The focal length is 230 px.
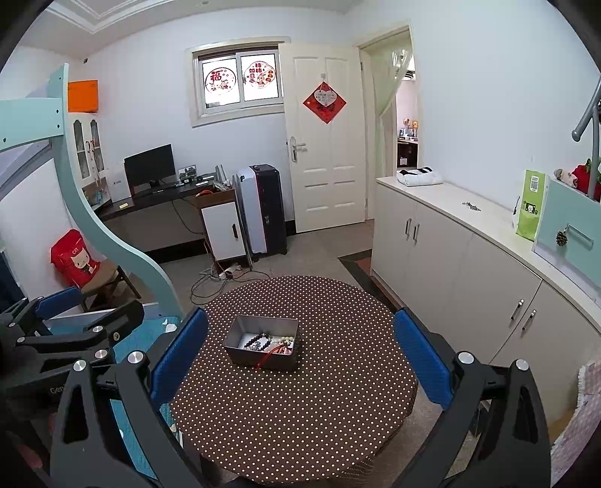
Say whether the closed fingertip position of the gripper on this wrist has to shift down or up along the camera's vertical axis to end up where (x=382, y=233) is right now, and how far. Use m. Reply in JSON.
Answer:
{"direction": "up", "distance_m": 0.109}

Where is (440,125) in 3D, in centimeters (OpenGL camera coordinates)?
(92.2, 78.6, -117.7)

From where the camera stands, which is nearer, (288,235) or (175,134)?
(175,134)

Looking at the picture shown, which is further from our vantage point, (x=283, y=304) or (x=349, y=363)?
(x=283, y=304)

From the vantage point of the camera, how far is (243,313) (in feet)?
1.85

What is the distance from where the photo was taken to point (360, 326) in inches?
19.69

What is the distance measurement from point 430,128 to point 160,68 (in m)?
2.30

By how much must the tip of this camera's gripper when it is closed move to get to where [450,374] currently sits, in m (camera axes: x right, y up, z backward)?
(0.055, -0.013, 0.065)

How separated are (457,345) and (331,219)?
71.48 inches

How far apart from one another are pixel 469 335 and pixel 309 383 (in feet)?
2.85

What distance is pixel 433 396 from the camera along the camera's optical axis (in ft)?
0.23

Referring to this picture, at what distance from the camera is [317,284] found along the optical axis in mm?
644

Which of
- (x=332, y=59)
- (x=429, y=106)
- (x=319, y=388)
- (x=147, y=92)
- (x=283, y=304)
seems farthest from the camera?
(x=332, y=59)

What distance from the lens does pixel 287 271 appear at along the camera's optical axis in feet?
6.10

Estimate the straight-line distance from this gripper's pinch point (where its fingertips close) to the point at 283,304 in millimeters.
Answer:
475

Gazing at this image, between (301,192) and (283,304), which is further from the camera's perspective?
(301,192)

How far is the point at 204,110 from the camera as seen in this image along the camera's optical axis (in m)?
1.76

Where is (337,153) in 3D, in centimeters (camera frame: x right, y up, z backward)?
(35.6, 89.0, -212.2)

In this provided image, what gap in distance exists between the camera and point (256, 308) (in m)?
0.58

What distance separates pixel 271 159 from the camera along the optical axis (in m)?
2.07

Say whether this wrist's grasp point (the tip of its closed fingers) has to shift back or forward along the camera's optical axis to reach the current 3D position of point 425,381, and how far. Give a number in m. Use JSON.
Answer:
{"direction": "back", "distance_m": 0.051}

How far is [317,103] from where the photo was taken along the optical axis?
6.043 ft

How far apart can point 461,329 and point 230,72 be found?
2594 mm

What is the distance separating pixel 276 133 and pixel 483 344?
2203 mm

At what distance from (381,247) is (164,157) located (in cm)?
191.1

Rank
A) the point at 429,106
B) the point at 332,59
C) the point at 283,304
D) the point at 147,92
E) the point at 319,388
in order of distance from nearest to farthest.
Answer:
the point at 319,388
the point at 283,304
the point at 429,106
the point at 147,92
the point at 332,59

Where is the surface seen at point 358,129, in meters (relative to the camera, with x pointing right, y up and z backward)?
(0.565, 1.141, -2.045)
